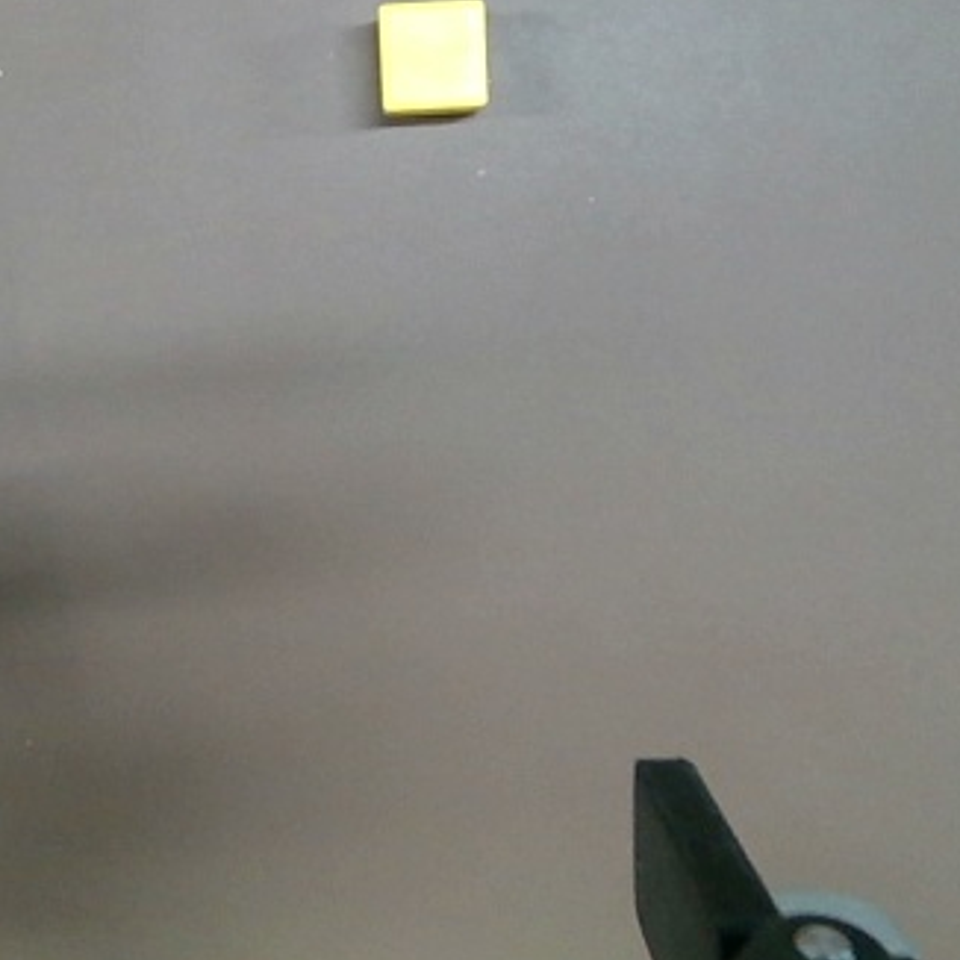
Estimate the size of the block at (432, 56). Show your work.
Physical span: about 5.4 cm
Edge pixels: (430, 2), (435, 117)
Span in pixels = sqrt((435 - 430)^2 + (117 - 2)^2) = 115 px
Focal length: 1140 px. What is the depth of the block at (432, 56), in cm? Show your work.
Distance from the camera = focal length * physical span / span in pixels = 1140 * 5.4 / 115 = 53.5 cm
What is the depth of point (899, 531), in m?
0.626
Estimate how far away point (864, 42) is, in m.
0.581
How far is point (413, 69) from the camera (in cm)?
54.8
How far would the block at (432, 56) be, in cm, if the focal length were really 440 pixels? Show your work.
Distance from the camera = focal length * physical span / span in pixels = 440 * 5.4 / 115 = 20.7 cm
